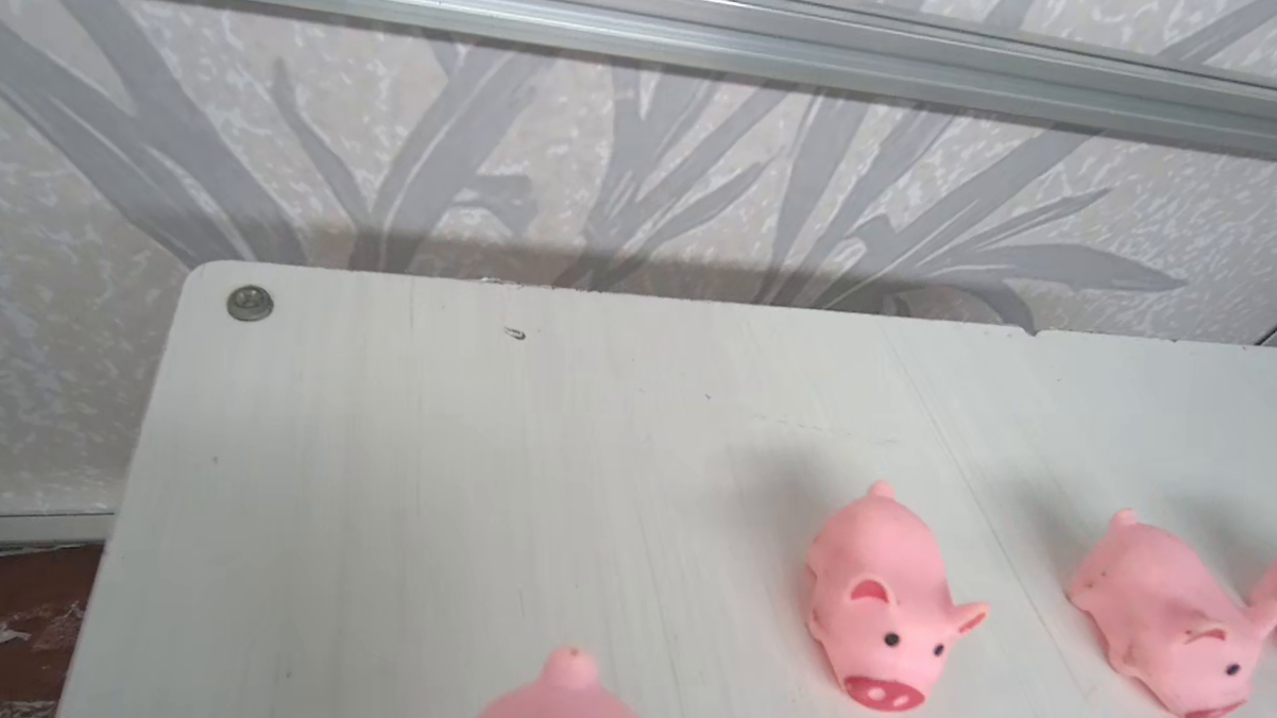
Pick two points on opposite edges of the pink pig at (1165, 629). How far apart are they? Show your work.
Actual size ≈ 3.3 cm
Edges: (1134, 679), (1205, 567)
Size in the image = √((1205 - 1134)² + (679 - 567)²) = 133 px
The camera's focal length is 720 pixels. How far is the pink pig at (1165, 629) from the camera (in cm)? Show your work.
Depth = focal length · actual size / size in the image = 720 · 3.3 / 133 = 17.9 cm
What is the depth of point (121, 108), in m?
0.35
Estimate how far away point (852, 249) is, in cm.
49.3
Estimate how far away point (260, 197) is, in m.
0.39
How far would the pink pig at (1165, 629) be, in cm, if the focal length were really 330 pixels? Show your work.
Depth = focal length · actual size / size in the image = 330 · 3.3 / 133 = 8.2 cm
